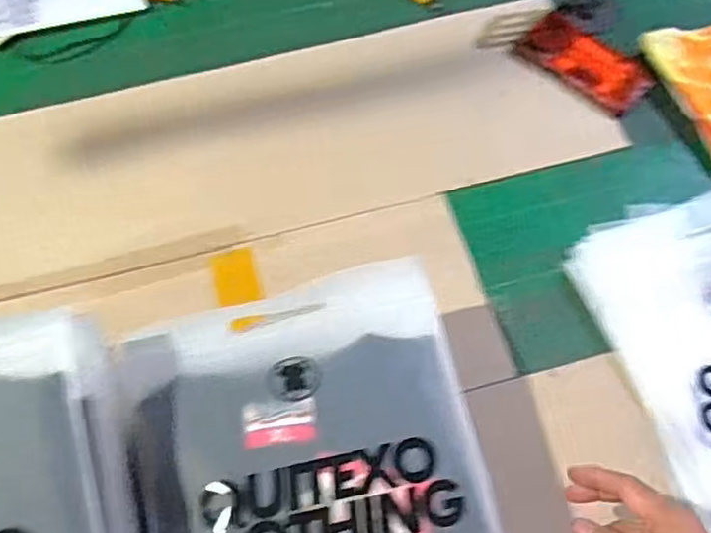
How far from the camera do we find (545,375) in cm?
65.0

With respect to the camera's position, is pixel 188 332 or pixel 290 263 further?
pixel 290 263

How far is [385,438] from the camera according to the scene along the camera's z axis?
46.8cm

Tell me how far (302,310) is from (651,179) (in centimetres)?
44.6

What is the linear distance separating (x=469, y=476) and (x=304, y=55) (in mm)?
609

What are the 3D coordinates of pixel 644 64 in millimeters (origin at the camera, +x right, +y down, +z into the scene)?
(352, -239, 864)

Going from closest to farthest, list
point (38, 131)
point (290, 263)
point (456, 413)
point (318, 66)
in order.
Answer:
point (456, 413)
point (290, 263)
point (38, 131)
point (318, 66)

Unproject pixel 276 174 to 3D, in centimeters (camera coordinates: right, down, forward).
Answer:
(-10.3, -11.3, 88.4)

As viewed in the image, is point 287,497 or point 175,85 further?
point 175,85

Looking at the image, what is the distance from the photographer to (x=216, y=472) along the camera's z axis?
1.483 ft

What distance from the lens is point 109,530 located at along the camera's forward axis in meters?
0.387

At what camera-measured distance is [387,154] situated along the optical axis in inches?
35.39

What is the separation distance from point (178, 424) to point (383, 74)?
0.579 m

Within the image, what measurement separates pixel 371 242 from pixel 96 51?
50.8 cm

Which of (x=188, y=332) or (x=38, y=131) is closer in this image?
(x=188, y=332)

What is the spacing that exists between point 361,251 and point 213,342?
0.240 metres

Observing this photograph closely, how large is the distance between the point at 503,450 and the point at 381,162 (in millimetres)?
432

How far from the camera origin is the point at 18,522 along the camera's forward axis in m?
0.370

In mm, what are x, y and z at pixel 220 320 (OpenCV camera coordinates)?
(-111, 46, 544)

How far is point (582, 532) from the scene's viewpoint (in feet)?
1.465

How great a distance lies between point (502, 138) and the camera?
2.874 feet

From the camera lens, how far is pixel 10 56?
36.99 inches

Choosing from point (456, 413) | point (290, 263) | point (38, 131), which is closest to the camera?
point (456, 413)
